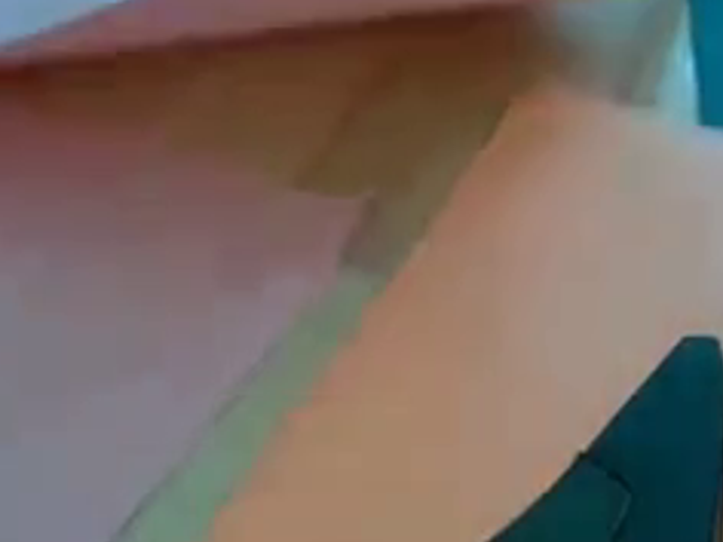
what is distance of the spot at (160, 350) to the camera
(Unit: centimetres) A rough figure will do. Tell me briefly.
From the lens, the spot at (160, 350) is about 26cm away.
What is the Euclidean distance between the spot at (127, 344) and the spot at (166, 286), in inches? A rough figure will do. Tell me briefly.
The vector from the spot at (127, 344) to the spot at (166, 286) has a length of 1in.
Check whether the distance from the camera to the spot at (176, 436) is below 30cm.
Yes
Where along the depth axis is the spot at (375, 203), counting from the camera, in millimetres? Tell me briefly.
The distance between the lens and the spot at (375, 203) is 312mm.
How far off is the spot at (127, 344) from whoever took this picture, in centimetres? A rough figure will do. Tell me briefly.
Along the camera's viewing axis, the spot at (127, 344) is 26cm out.
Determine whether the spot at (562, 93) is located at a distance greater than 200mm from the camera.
Yes
